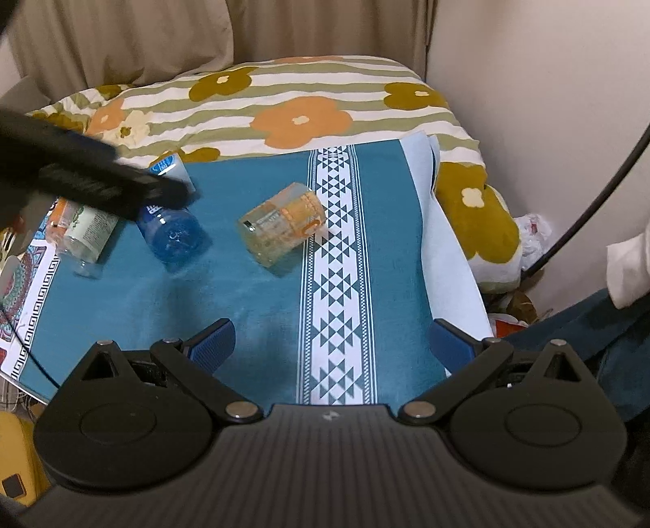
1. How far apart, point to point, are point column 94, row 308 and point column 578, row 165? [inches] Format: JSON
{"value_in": 34.7}
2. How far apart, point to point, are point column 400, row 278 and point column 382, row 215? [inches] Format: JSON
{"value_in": 3.5}
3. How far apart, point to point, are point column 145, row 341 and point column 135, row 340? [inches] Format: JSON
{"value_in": 0.6}
